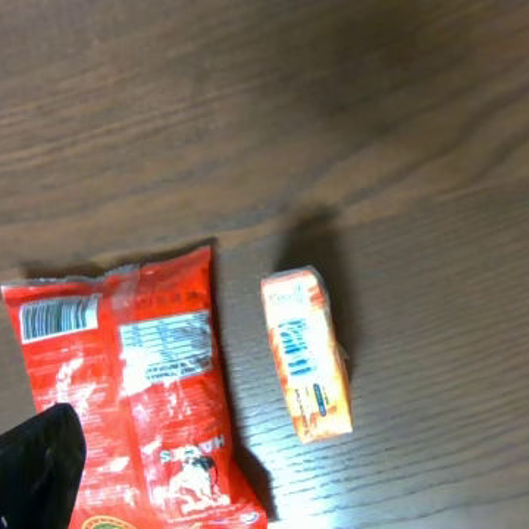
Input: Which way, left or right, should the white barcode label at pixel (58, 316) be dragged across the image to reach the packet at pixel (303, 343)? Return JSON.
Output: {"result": "right"}
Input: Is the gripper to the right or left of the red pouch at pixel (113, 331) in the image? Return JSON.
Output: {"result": "right"}
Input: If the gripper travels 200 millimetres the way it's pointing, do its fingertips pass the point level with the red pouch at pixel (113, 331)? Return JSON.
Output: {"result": true}
